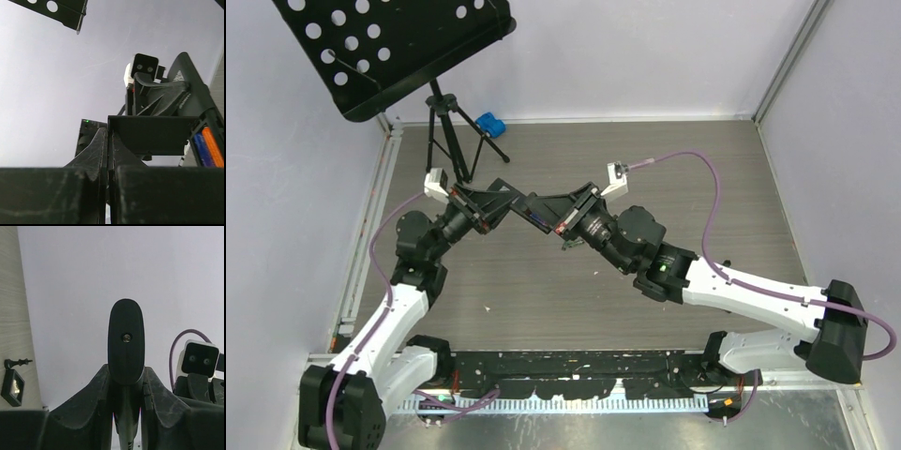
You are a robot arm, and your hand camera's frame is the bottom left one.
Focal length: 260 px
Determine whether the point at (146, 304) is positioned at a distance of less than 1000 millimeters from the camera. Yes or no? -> yes
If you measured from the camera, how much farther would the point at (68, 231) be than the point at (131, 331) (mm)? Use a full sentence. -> The range offset of the point at (68, 231) beyond the point at (131, 331) is 736 millimeters.
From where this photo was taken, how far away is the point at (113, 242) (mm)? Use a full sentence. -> The picture puts the point at (113, 242) at a depth of 839 millimeters.
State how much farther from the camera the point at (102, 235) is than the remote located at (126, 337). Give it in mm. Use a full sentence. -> Behind the remote located at (126, 337), at a greater camera distance, sits the point at (102, 235), by 733 millimeters.
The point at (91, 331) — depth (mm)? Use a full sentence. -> Seen from the camera, the point at (91, 331) lies at a depth of 863 millimeters.
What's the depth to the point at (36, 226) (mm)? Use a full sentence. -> The point at (36, 226) has a depth from the camera of 839 millimeters.
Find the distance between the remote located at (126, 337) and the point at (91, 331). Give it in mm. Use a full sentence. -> In the real scene, the remote located at (126, 337) and the point at (91, 331) are separated by 763 millimeters, point to point.
